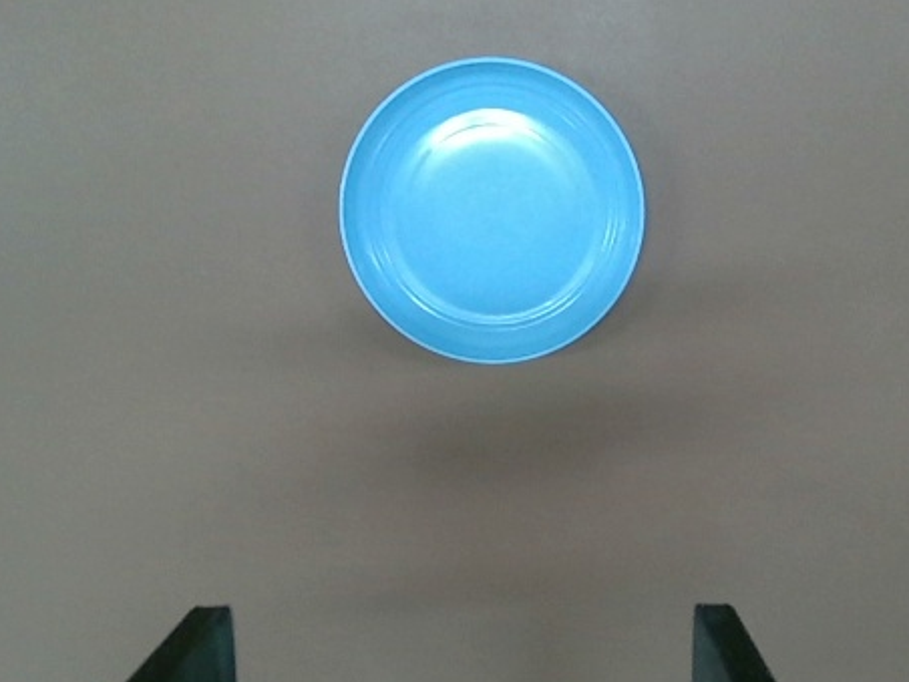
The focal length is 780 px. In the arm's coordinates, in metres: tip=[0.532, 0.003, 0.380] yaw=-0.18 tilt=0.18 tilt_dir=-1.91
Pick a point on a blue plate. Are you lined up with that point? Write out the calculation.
Blue plate: pixel (493, 186)
Going straight down, the gripper lands at: (514, 273)
Error right in the picture ~ -0.013 m
Error up in the picture ~ 0.059 m
Picture right, in the arm's axes = (cos(yaw), sin(yaw)) = (cos(-0.18), sin(-0.18)) = (0.984, -0.179)
Picture up, in the arm's axes = (-sin(yaw), cos(yaw)) = (0.179, 0.984)
Move = error right * picture right + error up * picture up = -0.013 * (0.984, -0.179) + 0.059 * (0.179, 0.984) = (-0.002, 0.060) m
Goal = tip + move = (0.532, 0.003) + (-0.002, 0.060) = (0.530, 0.063) m
Length of the move = sqrt((-0.002)**2 + 0.060**2) = 0.060 m
Lined up (within 0.02 m)? 0.060 >= 0.02, so no
